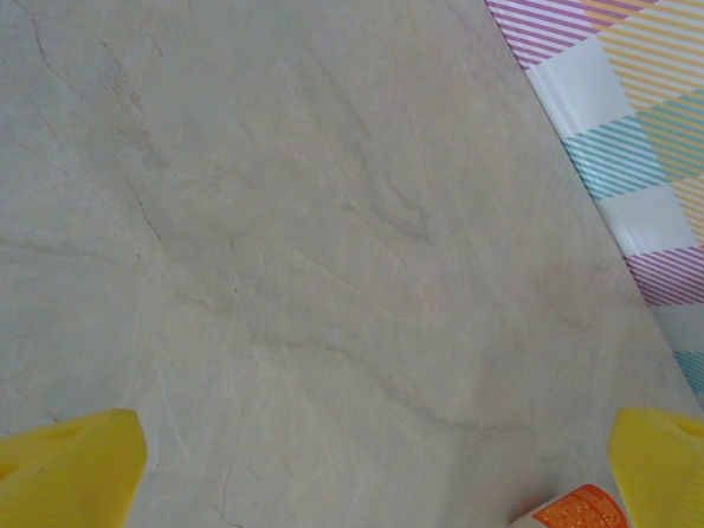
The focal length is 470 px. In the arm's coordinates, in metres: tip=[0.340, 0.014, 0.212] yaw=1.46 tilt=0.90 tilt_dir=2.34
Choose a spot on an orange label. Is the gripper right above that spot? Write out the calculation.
Orange label: pixel (587, 515)
Spot straight below the gripper: (143, 384)
Offset right in the image: about 0.323 m
Offset up in the image: about -0.117 m
Image right, in the arm's axes = (cos(yaw), sin(yaw)) = (cos(1.46), sin(1.46)) = (0.111, 0.994)
Image up, in the arm's axes = (-sin(yaw), cos(yaw)) = (-0.994, 0.111)
Move = offset right * image right + offset up * image up = 0.323 * (0.111, 0.994) + (-0.117) * (-0.994, 0.111) = (0.152, 0.308) m
Goal = tip + move = (0.340, 0.014) + (0.152, 0.308) = (0.492, 0.322) m
Distance to move = sqrt(0.152^2 + 0.308^2) = 0.343 m
Lined up (within 0.02 m)? 0.343 >= 0.02, so no
